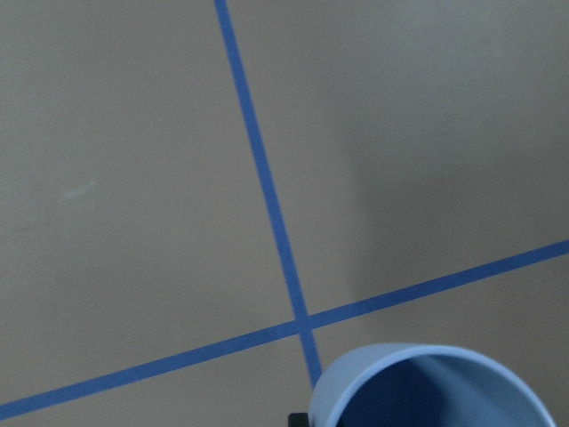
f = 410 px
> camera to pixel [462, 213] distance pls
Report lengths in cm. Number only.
32.6
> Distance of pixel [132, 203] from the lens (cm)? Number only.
32.0
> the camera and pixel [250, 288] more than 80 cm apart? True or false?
false
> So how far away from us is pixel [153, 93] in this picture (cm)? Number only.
33.7
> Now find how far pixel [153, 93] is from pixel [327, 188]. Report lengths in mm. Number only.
161
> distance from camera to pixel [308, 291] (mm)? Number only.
311
